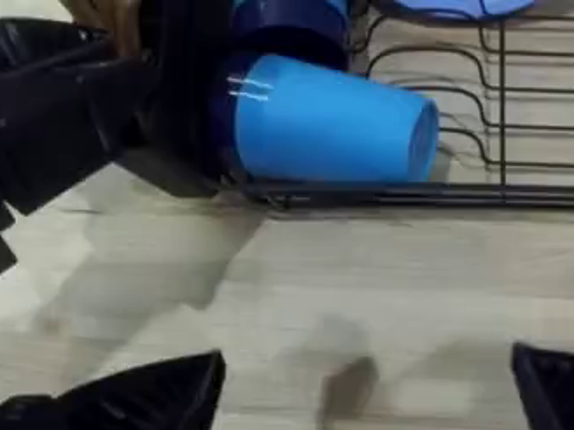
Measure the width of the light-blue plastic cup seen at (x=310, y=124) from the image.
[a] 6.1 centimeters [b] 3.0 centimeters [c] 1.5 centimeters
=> a
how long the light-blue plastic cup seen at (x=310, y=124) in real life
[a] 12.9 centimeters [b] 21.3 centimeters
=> a
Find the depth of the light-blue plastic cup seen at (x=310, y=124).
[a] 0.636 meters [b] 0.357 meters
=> b
